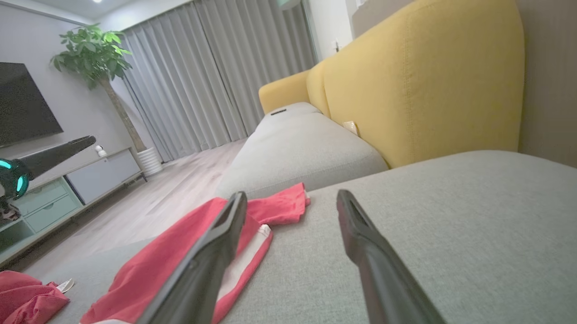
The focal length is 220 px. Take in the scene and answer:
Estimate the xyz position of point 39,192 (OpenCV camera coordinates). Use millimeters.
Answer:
(-1980, 233, 1675)

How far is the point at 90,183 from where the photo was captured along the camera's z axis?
2.110 meters

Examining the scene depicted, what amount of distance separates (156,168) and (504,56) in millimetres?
3613

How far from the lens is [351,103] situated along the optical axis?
96.4cm

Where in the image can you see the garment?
(179, 252)

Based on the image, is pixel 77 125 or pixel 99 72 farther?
pixel 99 72

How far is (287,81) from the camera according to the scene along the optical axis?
2.791 meters

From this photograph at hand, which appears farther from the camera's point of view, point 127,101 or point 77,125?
point 127,101

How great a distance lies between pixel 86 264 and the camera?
44.2 cm

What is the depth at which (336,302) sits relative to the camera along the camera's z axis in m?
0.196

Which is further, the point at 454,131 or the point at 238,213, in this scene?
the point at 454,131

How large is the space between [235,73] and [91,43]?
1.750m

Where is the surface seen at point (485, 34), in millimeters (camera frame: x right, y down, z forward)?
(417, -272, 474)

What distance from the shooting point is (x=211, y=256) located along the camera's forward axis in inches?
2.79

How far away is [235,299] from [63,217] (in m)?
2.432

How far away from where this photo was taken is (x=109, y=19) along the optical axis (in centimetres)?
326.1

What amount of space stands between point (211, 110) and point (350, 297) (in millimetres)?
3878

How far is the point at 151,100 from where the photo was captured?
11.932ft
